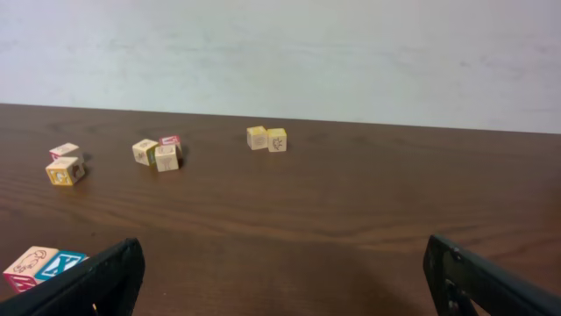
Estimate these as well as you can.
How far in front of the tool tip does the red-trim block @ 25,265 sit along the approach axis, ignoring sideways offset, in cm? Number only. 11.5
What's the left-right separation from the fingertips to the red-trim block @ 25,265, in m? left 0.225
